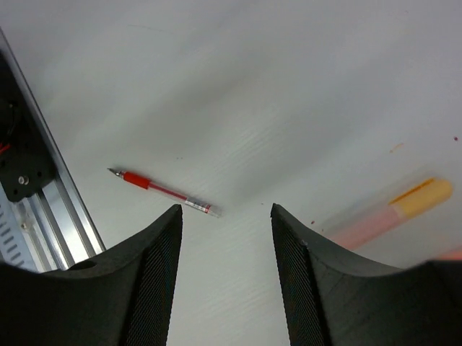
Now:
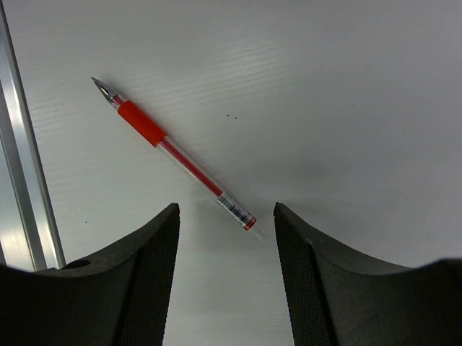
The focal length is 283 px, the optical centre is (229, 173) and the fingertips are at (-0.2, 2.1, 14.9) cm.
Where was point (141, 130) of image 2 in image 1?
[137, 183]
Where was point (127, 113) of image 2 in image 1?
[127, 177]
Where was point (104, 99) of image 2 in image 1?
[115, 176]
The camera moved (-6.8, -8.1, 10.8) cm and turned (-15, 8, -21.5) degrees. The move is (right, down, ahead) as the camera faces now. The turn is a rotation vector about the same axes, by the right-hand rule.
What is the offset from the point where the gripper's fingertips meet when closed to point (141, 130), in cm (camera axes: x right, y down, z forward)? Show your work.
Same point in image 1: (137, 183)
Lens distortion: small
Without the rotation = (137, 183) rotated by (15, -8, 21.5) degrees = (104, 61)
Disparity in y = 61 − 130 = -69 px
Pixels from centre = 61 − 173 = -112 px
Depth = (focal length × move down − pixels from centre × move ahead) / disparity = (283 × (-8.1) − (-112) × 10.8) / (-69) = (-2292.3 − (-1209.6)) / (-69) = -1082.7 / (-69) = 15.7 cm
Right of the camera = (x − centre x) × depth / focal length = (141 − 229) × 15.7 / 283 = -4.9 cm
Down from the camera = (y − centre y) × depth / focal length = (130 − 173) × 15.7 / 283 = -2.4 cm
Offset = (right, down, depth) − fingertips = (-4.9, -2.4, 15.7) − (-0.2, 2.1, 14.9) = (-4.7, -4.5, 0.8) cm
Between the fingers? no
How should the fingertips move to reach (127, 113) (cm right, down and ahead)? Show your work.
Same point in image 1: (127, 177)
Lens distortion: small
Without the rotation = (127, 177) rotated by (15, -8, 21.5) degrees = (95, 50)
Disparity in y = 50 − 113 = -63 px
Pixels from centre = 50 − 173 = -123 px
Depth = (focal length × move down − pixels from centre × move ahead) / disparity = (283 × (-8.1) − (-123) × 10.8) / (-63) = (-2292.3 − (-1328.4)) / (-63) = -963.9 / (-63) = 15.3 cm
Right of the camera = (x − centre x) × depth / focal length = (127 − 229) × 15.3 / 283 = -5.5 cm
Down from the camera = (y − centre y) × depth / focal length = (113 − 173) × 15.3 / 283 = -3.2 cm
Offset = (right, down, depth) − fingertips = (-5.5, -3.2, 15.3) − (-0.2, 2.1, 14.9) = (-5.3, -5.3, 0.4) cm
Between the fingers? no
